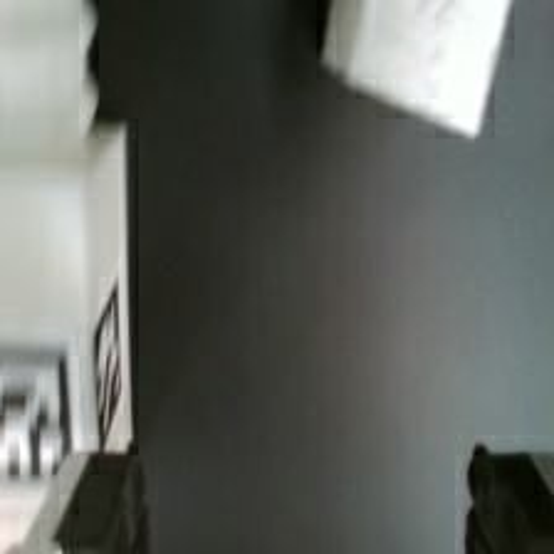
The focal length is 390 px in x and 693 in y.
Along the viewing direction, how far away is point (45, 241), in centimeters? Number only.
8.3
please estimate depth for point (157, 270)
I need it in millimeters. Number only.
117
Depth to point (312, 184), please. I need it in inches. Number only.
4.6
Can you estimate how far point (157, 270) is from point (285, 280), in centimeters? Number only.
3.9
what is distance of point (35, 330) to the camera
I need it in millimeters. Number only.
87
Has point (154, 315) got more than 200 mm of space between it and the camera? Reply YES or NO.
NO
